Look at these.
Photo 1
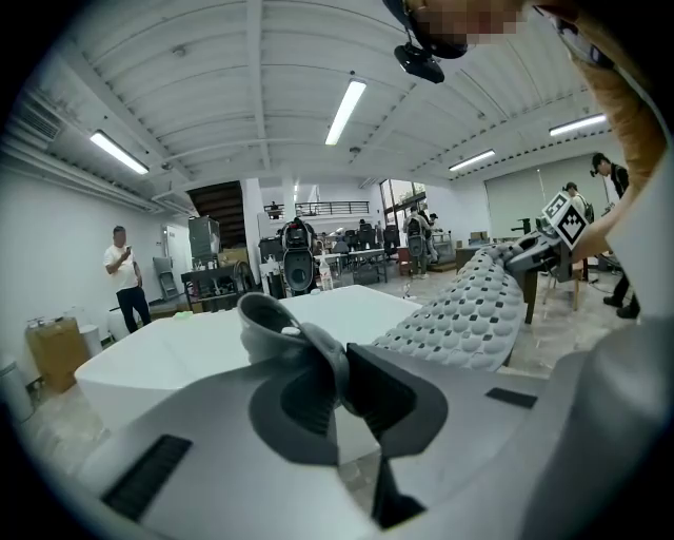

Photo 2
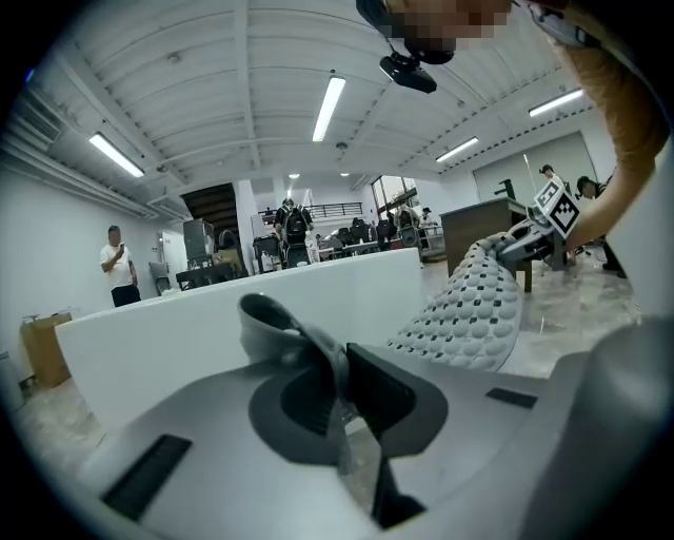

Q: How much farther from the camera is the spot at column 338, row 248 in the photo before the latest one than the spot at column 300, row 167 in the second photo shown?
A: 98 cm
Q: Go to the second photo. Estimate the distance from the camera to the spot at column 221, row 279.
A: ~232 cm
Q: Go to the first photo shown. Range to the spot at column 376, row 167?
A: ~347 cm
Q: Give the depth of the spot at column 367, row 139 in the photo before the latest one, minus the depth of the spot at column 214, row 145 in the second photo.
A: 81 cm
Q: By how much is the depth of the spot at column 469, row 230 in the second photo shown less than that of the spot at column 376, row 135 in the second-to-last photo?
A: 160 cm
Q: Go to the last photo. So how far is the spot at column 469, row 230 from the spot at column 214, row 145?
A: ~342 cm
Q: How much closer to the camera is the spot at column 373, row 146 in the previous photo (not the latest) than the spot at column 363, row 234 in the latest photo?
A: 137 cm
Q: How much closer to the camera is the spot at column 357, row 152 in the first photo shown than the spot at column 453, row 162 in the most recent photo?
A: 69 cm
